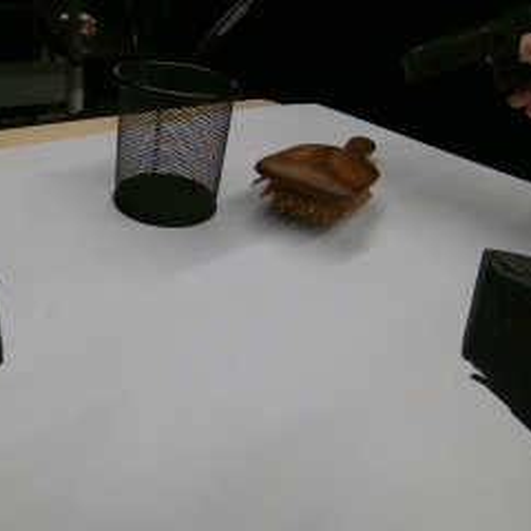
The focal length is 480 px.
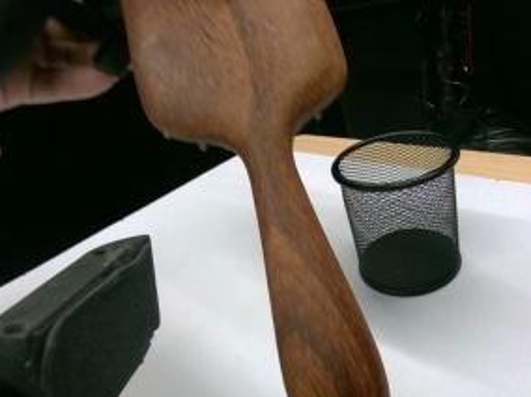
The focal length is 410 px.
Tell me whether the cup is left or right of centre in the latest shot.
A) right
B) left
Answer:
A)
